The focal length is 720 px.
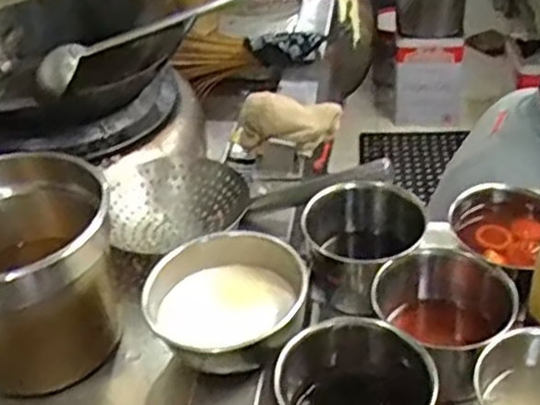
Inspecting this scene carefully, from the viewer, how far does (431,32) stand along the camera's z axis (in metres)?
2.080

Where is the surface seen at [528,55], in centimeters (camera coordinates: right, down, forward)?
(78.5, -44.8, 214.9)

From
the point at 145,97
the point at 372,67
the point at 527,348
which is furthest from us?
the point at 372,67

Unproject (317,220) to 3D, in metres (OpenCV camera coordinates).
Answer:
(0.060, 0.023, 0.902)

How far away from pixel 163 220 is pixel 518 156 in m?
0.549

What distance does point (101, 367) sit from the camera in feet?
2.746

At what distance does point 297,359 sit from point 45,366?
0.927ft

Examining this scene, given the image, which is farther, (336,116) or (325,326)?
(336,116)

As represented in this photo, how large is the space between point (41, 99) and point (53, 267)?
0.470 m

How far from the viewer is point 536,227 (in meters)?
0.870

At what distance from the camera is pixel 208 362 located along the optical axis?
793 millimetres

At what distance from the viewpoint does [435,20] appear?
202.9cm

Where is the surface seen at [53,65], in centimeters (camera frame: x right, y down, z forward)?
(-34.4, -21.8, 114.6)

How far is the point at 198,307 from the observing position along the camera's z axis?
81.6 centimetres

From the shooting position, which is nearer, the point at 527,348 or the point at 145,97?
the point at 527,348

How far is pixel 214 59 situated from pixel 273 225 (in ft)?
1.462

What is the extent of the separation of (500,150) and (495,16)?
56.09 inches

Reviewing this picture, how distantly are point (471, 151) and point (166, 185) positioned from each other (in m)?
0.487

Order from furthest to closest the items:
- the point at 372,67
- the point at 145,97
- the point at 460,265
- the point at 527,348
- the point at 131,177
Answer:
the point at 372,67, the point at 145,97, the point at 131,177, the point at 460,265, the point at 527,348

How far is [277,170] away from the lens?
1.091m

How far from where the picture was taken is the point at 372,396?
2.621ft

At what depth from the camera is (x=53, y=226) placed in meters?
0.841
